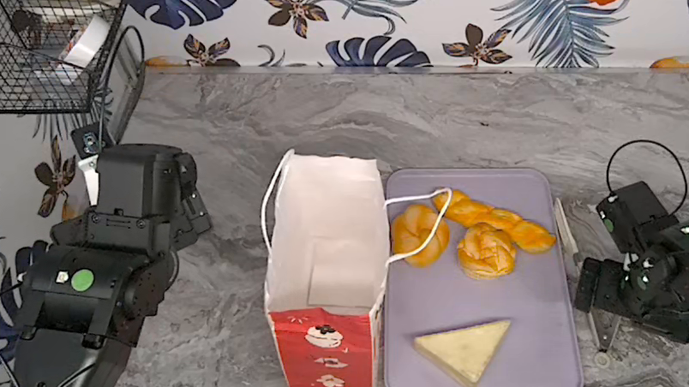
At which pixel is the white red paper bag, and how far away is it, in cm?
(325, 229), 91.5 cm
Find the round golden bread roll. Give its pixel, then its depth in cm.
(421, 237), 97.3 cm
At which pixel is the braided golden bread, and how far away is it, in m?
(485, 252), 0.944 m
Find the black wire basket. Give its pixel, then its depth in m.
(33, 14), 0.828 m
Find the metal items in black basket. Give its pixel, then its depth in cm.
(67, 16), 83.9 cm
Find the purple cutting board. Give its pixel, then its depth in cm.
(540, 358), 88.1 cm
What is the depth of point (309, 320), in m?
0.685
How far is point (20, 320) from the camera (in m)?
0.444
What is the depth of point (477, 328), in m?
0.875
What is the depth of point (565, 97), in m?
1.199
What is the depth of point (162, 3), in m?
1.156
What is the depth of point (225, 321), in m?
0.920
